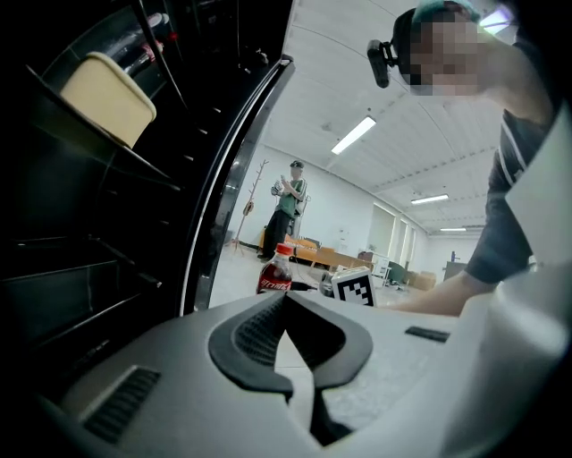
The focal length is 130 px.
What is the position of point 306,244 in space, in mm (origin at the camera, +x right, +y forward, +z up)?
(522, 3370, -491)

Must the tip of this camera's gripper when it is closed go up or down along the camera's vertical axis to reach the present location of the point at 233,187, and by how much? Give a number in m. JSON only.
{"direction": "up", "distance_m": 0.135}

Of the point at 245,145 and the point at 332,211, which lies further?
the point at 332,211

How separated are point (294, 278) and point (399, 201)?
5.302 metres

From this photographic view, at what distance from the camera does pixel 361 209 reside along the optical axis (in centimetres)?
413.8

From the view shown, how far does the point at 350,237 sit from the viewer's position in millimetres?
3967

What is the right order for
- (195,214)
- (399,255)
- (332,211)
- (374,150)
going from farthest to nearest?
(399,255)
(332,211)
(374,150)
(195,214)

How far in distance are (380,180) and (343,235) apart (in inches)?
84.39

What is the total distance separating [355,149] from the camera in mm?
2823

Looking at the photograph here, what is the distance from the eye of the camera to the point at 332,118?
2177mm

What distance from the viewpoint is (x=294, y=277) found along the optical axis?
1637 mm

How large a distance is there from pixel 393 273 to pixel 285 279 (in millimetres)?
5095

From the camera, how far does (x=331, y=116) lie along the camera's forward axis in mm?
2148

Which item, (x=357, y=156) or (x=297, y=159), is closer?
(x=357, y=156)

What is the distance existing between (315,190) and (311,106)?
7.028 ft

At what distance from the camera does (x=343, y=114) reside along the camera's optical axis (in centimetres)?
200.6

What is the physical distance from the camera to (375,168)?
125.41 inches

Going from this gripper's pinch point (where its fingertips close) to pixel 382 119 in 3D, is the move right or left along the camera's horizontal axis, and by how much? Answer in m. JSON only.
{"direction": "right", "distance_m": 1.697}

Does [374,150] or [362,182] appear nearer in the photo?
[374,150]

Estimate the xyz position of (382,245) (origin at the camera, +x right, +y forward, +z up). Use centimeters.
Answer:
(368.5, 442.7, -76.8)

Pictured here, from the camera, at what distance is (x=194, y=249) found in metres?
0.242

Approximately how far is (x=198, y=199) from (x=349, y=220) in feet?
14.252

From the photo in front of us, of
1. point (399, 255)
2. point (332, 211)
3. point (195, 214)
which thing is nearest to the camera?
point (195, 214)

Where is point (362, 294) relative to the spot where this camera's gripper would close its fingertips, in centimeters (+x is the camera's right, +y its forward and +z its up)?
(10.8, 6.4, -5.1)

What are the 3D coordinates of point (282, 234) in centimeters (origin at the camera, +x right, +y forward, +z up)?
(-4.0, 203.9, -14.5)

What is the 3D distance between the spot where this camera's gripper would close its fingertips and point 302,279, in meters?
1.689

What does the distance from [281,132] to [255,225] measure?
2459 mm
